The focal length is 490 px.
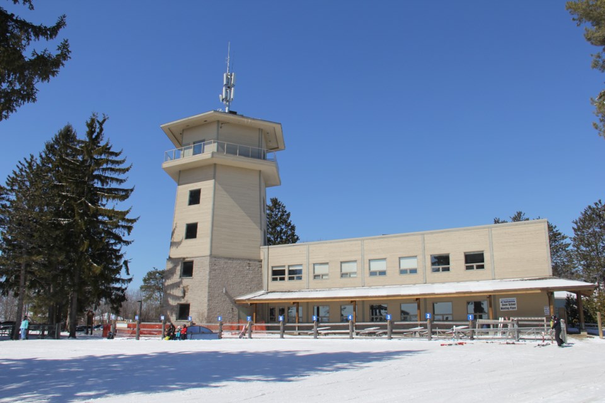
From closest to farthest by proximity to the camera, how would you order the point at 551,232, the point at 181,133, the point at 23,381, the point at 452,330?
the point at 23,381
the point at 452,330
the point at 181,133
the point at 551,232

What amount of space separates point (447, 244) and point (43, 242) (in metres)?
25.4

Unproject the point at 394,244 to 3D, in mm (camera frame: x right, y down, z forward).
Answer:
(5894, 2775, 31328)

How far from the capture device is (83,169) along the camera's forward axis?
107 ft

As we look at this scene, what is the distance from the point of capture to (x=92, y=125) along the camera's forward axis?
33.3 metres

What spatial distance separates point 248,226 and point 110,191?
385 inches

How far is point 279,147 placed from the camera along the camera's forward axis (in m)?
39.2

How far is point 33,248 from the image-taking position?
31.5 meters

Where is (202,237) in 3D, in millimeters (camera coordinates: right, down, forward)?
(-6833, 2436, 33344)

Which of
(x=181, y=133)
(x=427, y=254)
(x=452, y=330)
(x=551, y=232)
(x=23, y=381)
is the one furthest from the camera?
(x=551, y=232)

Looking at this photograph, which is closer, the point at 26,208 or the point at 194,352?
the point at 194,352

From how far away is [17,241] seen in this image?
33125mm

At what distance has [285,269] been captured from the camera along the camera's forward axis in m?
34.2

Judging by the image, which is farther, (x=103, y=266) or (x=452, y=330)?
(x=103, y=266)

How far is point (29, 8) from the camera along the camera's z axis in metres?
13.5

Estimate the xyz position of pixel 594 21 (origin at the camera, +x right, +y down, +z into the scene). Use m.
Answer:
(11.16, -6.88, 18.62)

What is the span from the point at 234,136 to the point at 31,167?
564 inches

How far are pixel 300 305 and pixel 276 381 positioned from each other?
22303 mm

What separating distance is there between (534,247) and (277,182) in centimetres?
1941

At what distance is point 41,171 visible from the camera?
34531 mm

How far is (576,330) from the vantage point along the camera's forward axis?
86.7 ft

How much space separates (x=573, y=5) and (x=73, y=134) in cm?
3476

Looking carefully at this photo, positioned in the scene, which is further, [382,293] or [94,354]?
[382,293]
